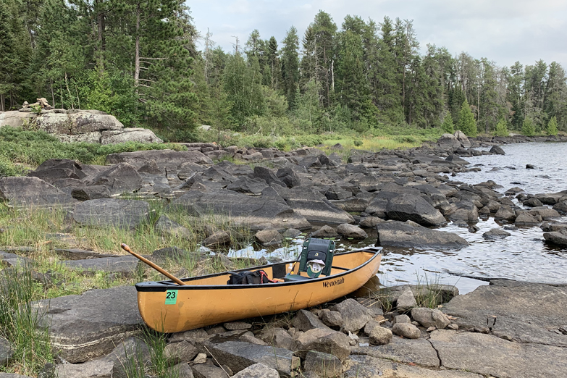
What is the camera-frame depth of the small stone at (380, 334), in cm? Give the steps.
Edges: (368, 335), (392, 335)
Physical size across the view ≈ 30.7 cm
Size in pixels = 392 - 368 = 24 px
Focal length ≈ 420 px
Distance = focal length × physical size / size in pixels = 420 × 30.7 / 24 = 537.2 cm
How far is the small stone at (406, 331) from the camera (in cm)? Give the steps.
Edges: (392, 326), (420, 334)
Physical size across the view ≈ 38.5 cm
Size in pixels = √((420 - 392)² + (334 - 326)²) = 29 px
Distance = focal length × physical size / size in pixels = 420 × 38.5 / 29 = 557.6 cm
